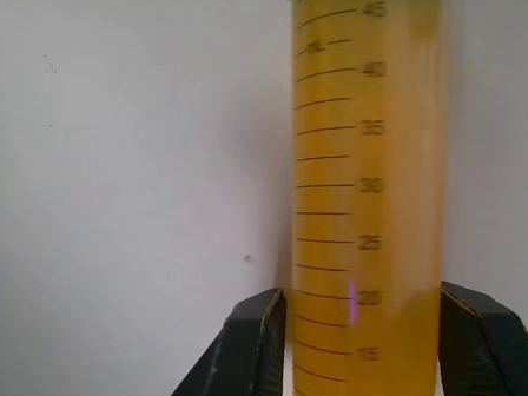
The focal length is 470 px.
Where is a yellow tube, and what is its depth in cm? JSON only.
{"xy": [369, 37], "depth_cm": 7.1}
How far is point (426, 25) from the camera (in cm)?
7.3
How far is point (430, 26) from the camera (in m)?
0.074
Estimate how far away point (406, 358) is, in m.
0.083
